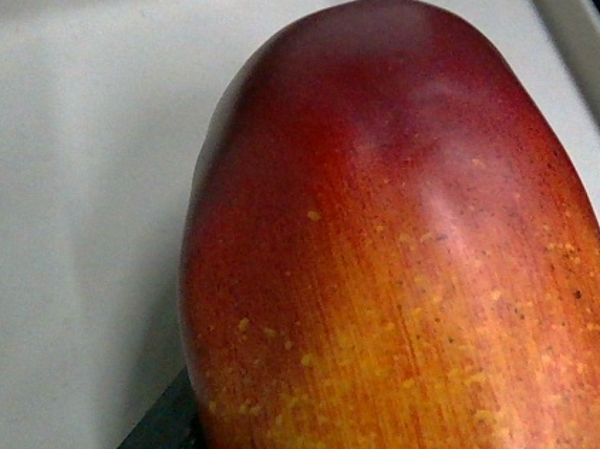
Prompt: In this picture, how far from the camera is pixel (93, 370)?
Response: approx. 13.1cm

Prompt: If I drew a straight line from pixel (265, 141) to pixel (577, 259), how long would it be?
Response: approx. 4.1cm

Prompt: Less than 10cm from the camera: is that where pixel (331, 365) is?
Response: yes

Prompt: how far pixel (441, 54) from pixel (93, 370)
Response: approx. 10.1cm

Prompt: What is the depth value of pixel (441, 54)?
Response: approx. 7.4cm

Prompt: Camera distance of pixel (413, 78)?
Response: approx. 7.1cm

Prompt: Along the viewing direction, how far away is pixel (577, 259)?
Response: approx. 6.5cm

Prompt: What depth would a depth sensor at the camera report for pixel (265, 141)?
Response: approx. 7.2cm

